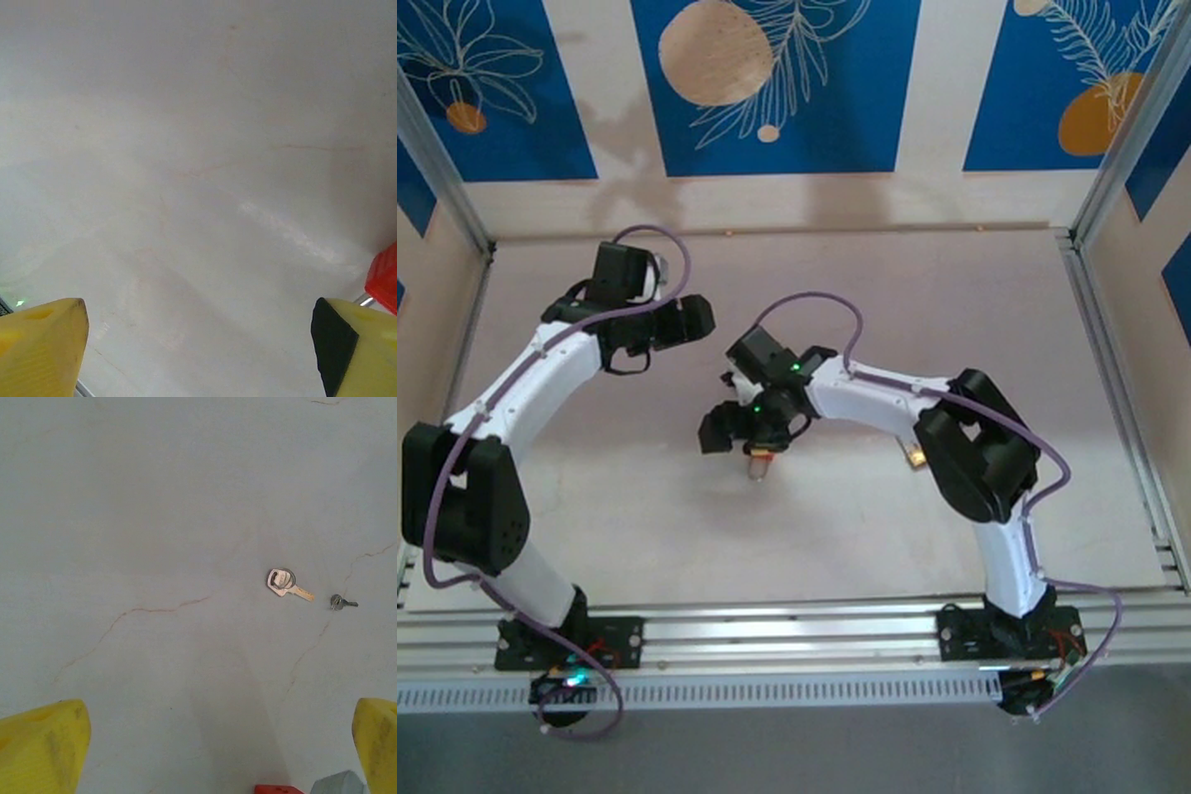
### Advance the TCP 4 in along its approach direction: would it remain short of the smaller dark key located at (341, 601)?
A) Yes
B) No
A

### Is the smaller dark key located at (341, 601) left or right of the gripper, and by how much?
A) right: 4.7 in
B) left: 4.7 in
A

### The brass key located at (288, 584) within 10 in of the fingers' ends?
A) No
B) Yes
B

